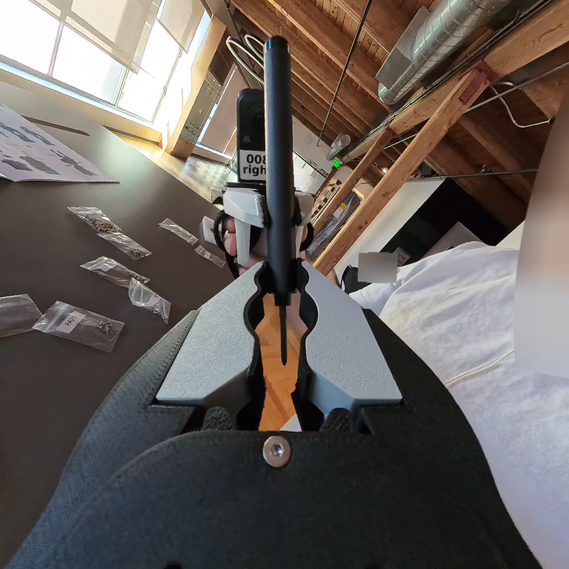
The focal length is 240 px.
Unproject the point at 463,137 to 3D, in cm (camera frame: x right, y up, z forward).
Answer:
(298.0, 244.7, 397.1)

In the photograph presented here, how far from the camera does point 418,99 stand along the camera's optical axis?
313.7 cm

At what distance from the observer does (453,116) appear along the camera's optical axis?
84.87 inches

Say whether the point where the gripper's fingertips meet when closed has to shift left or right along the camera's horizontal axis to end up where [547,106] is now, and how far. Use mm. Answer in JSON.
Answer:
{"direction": "right", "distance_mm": 2229}

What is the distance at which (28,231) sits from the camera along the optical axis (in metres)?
0.274

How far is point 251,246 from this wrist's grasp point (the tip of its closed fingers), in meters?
0.084

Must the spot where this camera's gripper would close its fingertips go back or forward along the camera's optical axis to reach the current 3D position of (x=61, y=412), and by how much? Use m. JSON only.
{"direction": "forward", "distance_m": 0.019}

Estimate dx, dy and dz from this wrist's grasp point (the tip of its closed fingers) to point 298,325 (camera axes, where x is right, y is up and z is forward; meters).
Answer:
(0.034, -0.111, 0.403)

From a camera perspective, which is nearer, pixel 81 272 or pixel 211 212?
pixel 81 272

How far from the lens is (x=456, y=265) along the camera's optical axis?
29.2 cm

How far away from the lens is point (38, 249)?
0.866 ft

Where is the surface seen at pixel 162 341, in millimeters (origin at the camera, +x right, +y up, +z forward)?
(-42, -19, 82)

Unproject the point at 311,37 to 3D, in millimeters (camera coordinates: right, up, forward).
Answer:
(429, 4003, 3864)

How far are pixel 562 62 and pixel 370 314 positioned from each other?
3.052 m

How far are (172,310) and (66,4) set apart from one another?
510.7cm

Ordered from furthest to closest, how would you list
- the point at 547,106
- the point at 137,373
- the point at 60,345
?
the point at 547,106 > the point at 60,345 > the point at 137,373

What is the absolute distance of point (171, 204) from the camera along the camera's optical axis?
1.927 ft

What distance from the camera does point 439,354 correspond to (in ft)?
0.765

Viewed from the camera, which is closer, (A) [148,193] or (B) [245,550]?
(B) [245,550]

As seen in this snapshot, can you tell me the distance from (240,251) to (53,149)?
0.533 m

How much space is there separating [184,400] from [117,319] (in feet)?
0.803

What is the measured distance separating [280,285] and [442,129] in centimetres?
291.0

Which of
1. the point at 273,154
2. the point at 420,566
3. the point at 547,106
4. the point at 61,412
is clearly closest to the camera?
the point at 420,566

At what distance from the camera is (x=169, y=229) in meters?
0.481

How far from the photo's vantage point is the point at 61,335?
20.8 cm

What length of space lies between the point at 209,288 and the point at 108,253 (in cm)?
14.8

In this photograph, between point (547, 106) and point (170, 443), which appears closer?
point (170, 443)
